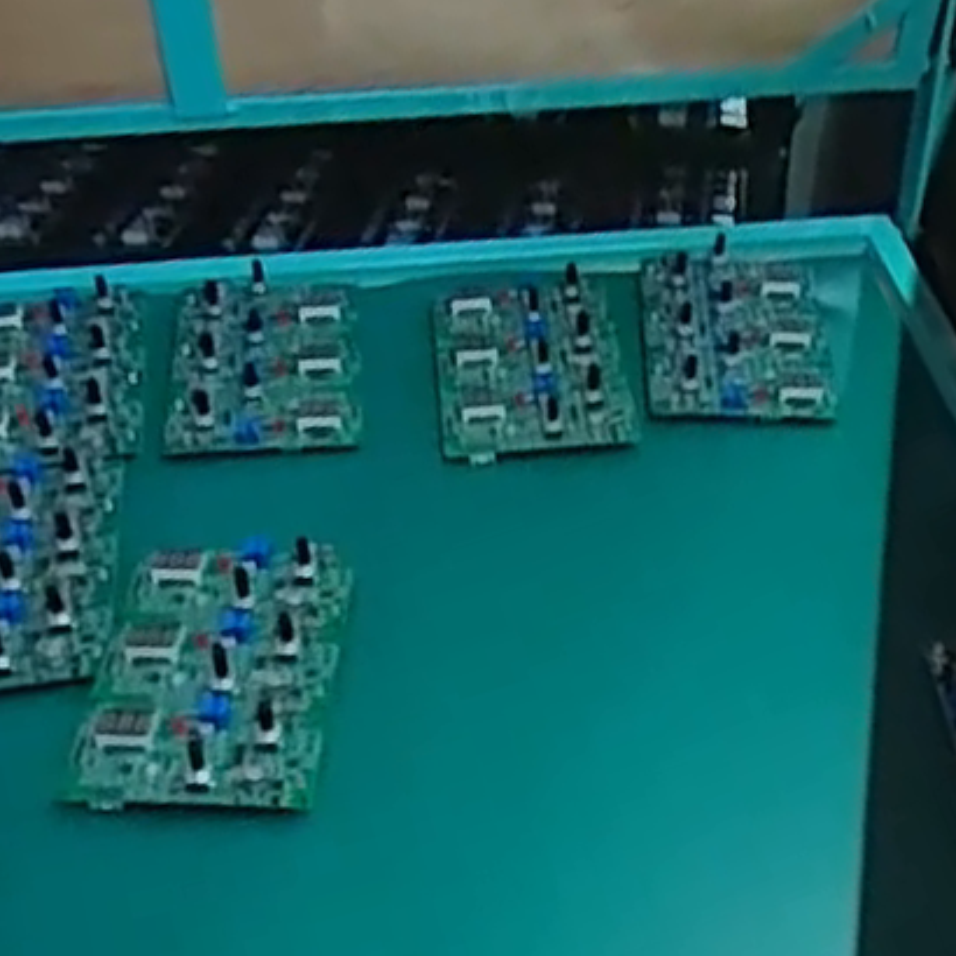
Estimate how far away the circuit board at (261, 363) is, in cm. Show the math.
Edge pixels: (169, 365), (358, 365)
Physical size: about 10.8 cm
Size in pixels = 358 - 169 = 189 px
Focal length: about 1550 px
Distance from the camera = focal length * physical size / size in pixels = 1550 * 10.8 / 189 = 88.6 cm
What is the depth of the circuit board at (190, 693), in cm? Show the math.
Edge pixels: (90, 691), (333, 691)
Physical size: about 10.9 cm
Size in pixels = 333 - 90 = 243 px
Distance from the camera = focal length * physical size / size in pixels = 1550 * 10.9 / 243 = 69.5 cm
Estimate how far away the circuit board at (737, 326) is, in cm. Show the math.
Edge pixels: (641, 335), (830, 335)
Physical size: about 11.1 cm
Size in pixels = 830 - 641 = 189 px
Distance from the camera = focal length * physical size / size in pixels = 1550 * 11.1 / 189 = 91.0 cm
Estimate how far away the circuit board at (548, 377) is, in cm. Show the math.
Edge pixels: (436, 391), (633, 391)
Physical size: about 11.2 cm
Size in pixels = 633 - 436 = 197 px
Distance from the camera = focal length * physical size / size in pixels = 1550 * 11.2 / 197 = 88.1 cm
